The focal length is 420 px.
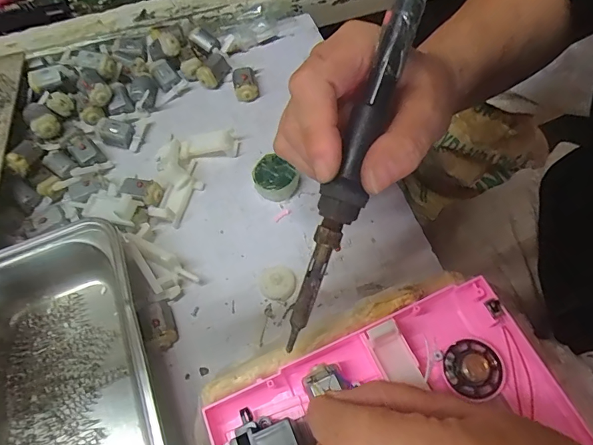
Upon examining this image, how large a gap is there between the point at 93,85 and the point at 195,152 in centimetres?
9.9

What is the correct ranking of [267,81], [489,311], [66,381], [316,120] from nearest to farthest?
[316,120] < [489,311] < [66,381] < [267,81]

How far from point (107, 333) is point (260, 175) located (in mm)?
145

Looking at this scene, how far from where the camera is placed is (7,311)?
0.861 feet

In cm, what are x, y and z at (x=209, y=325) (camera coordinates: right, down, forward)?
(-5.6, 6.6, 27.1)

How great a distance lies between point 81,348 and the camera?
0.848 feet

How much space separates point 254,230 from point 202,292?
0.057 metres

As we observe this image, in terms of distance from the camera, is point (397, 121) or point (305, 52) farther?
point (305, 52)

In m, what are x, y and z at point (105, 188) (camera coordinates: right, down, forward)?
(-0.140, -0.025, 0.307)

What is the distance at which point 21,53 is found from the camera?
1.228 ft

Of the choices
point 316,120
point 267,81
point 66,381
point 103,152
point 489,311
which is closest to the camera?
point 316,120

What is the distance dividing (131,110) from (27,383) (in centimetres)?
21.7

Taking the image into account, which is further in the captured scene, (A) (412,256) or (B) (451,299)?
(A) (412,256)

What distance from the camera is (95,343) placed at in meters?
0.260

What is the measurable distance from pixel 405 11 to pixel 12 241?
0.289 metres

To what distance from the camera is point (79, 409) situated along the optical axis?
0.795 feet

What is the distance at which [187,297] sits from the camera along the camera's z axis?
0.915 ft

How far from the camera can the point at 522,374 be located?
8.21 inches

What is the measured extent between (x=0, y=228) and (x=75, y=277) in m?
0.073

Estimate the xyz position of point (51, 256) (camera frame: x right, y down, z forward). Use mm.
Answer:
(-153, 22, 261)

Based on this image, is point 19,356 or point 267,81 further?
point 267,81

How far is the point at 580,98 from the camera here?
532 mm

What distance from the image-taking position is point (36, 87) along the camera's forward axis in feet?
1.118
